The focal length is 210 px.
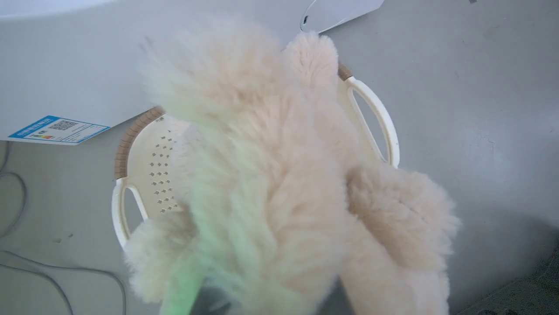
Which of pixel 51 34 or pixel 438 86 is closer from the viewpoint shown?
pixel 51 34

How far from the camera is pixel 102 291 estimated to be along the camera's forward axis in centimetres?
38.4

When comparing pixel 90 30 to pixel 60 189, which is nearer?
pixel 90 30

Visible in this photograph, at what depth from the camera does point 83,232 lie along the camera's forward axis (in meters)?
0.40

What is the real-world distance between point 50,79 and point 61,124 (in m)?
0.11

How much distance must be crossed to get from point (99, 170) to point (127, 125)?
104 mm

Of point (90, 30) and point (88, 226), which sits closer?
point (90, 30)

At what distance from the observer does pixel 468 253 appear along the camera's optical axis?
14.67 inches

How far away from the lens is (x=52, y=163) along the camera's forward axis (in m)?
0.40

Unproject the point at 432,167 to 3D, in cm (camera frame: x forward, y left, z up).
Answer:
(38.7, -28.8, -2.6)

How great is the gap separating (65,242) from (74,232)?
28 millimetres

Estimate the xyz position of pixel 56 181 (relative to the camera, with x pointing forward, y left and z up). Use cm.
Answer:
(40.2, 43.1, -5.5)

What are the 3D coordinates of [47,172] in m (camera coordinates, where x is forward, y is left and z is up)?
(0.404, 0.454, -0.038)

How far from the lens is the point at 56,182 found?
0.40m

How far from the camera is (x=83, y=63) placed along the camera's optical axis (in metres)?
0.21

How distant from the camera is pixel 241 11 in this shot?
235 mm

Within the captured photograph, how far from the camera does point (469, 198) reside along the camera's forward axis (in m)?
0.38

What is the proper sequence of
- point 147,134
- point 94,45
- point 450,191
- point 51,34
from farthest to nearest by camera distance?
point 450,191 → point 147,134 → point 94,45 → point 51,34

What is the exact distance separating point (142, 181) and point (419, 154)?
0.45 m

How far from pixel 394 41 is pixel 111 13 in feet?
1.46

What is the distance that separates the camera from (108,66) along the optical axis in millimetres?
231

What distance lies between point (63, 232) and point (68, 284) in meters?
0.10

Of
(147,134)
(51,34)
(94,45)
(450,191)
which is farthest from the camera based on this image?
(450,191)
